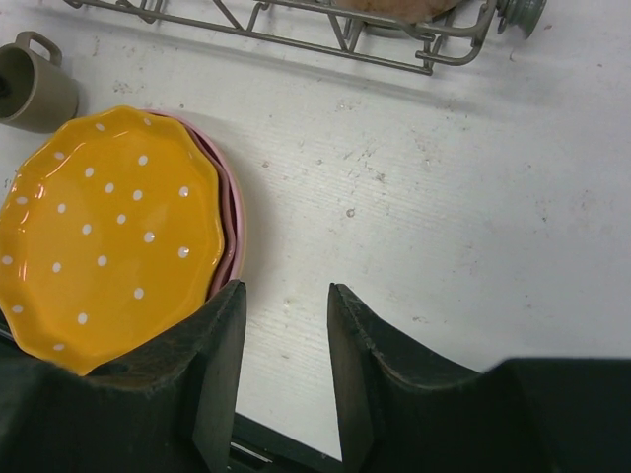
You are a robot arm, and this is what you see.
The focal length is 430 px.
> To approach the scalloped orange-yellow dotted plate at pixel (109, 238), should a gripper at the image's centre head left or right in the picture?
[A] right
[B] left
B
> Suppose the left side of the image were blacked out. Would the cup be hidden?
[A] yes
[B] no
A
